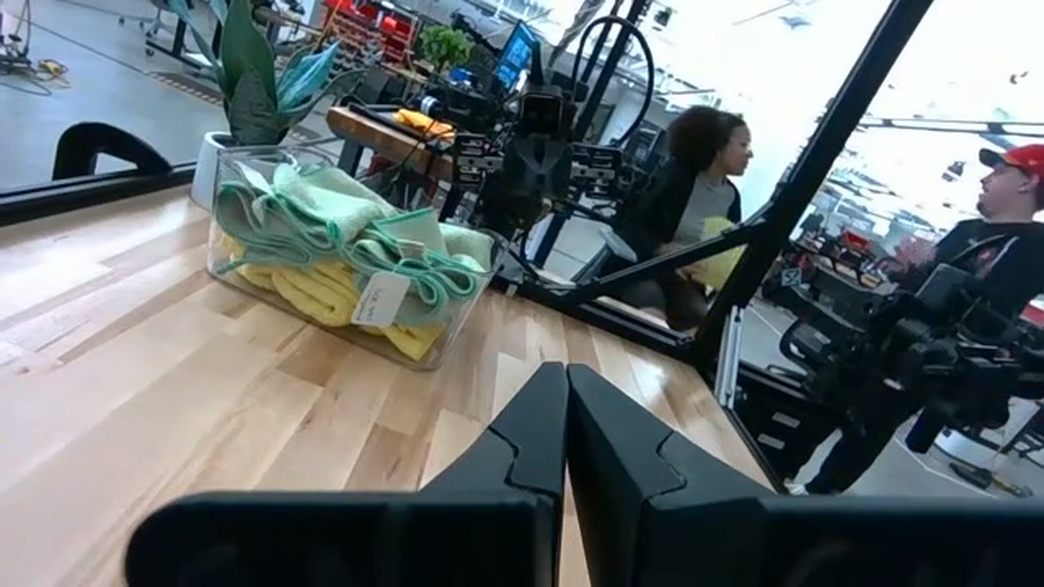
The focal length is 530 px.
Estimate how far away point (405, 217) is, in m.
0.50
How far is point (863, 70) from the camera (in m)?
0.69
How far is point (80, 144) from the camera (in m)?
0.55
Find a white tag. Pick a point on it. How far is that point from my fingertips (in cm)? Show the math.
Where the fingertips would meet: pixel (575, 391), depth: about 11.0 cm
White tag: pixel (382, 295), depth: about 43.4 cm
Ahead = object depth - fingertip depth = 43.4 - 11.0 = 32.4 cm
Right of the fingertips: about -12.8 cm
Down from the fingertips: about -2.2 cm
Total distance = sqrt(ahead^2 + right^2 + down^2) = sqrt(32.4^2 + (-12.8)^2 + (-2.2)^2) = 34.9 cm
